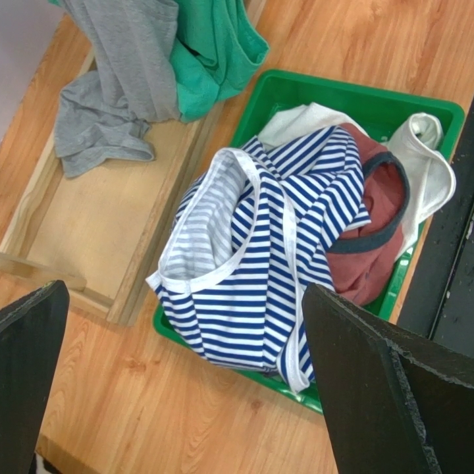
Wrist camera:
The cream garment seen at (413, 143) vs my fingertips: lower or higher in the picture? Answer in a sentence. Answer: In the picture, the cream garment seen at (413, 143) appears higher than the fingertips.
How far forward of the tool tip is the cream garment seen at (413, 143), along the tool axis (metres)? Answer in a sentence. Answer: Along the gripper's pointing direction, the cream garment seen at (413, 143) lies ahead of the fingertips by 0.297 m.
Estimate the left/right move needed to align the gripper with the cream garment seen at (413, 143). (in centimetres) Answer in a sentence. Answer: Laterally, the cream garment seen at (413, 143) lies away from the gripper tips by 24.4 cm right.
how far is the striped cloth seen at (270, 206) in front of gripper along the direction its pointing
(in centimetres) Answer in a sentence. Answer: The forward distance from the fingertips along the approach axis to the striped cloth seen at (270, 206) is 19.5 cm.
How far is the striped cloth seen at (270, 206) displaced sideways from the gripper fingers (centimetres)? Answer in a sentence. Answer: The left/right displacement of the striped cloth seen at (270, 206) relative to the tool tip is 7.5 cm right.
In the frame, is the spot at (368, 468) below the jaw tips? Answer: Yes.
